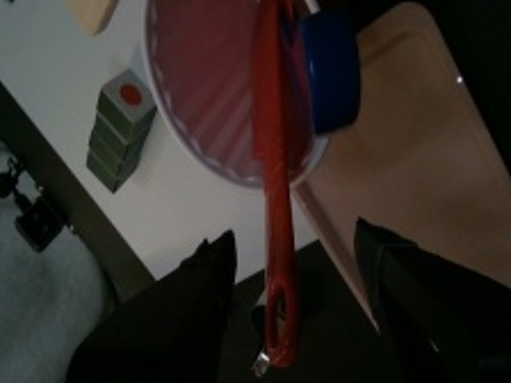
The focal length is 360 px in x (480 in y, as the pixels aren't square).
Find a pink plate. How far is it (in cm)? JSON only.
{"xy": [430, 117], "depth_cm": 25.1}
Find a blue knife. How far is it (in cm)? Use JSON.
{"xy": [329, 62], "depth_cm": 9.5}
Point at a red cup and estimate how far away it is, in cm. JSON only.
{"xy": [213, 37], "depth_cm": 21.8}
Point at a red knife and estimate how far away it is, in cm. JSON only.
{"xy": [281, 176], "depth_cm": 15.7}
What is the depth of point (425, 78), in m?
0.241
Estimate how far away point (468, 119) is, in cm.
23.8
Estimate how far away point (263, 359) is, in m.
0.349
